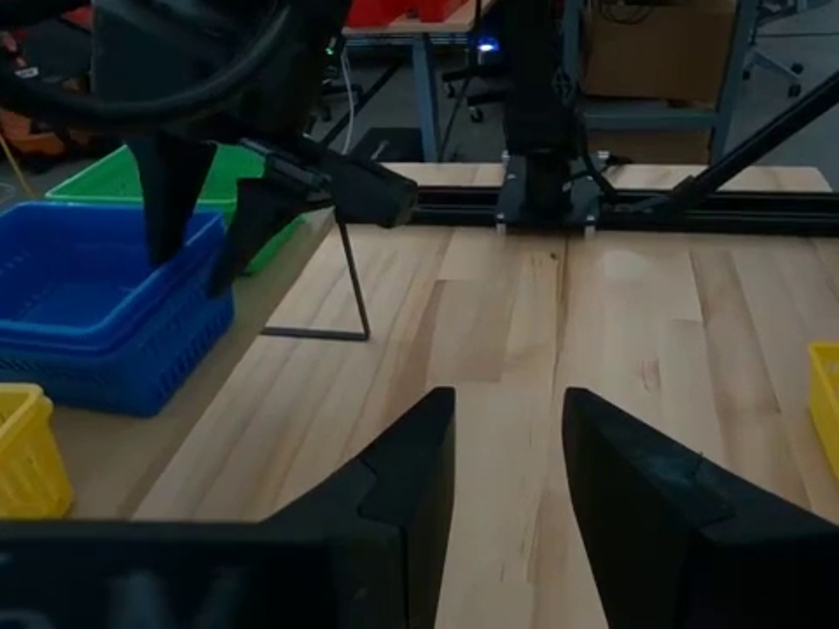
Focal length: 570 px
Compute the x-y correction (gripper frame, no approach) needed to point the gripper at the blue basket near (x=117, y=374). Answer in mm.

Left by 177 millimeters; down by 61 millimeters

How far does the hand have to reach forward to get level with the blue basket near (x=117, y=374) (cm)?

Approx. 14.7 centimeters

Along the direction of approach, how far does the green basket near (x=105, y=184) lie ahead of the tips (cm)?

Approx. 32.6 centimeters

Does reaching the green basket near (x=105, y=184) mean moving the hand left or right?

Left

